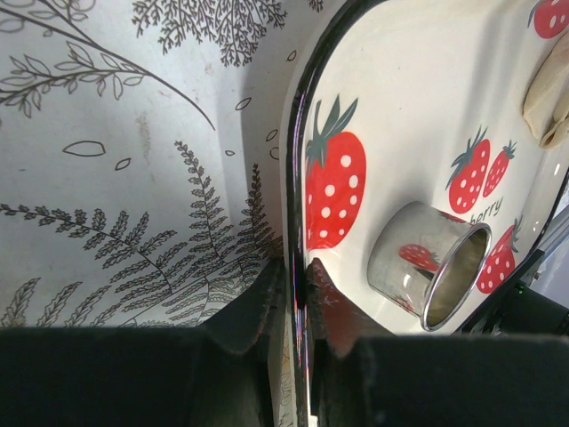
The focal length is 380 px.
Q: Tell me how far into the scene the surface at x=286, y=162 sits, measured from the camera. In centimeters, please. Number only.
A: 11.9
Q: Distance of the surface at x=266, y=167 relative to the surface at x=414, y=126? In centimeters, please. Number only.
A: 8.1
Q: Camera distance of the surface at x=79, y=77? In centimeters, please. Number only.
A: 8.2
